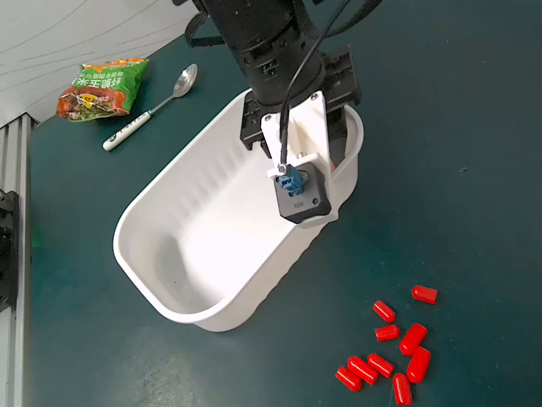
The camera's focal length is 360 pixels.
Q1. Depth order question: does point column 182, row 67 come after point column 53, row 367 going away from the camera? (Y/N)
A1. Y.

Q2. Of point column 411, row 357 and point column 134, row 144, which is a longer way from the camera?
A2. Point column 134, row 144.

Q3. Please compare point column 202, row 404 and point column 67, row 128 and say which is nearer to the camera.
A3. Point column 202, row 404.

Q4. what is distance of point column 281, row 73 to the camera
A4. About 10.6 inches.

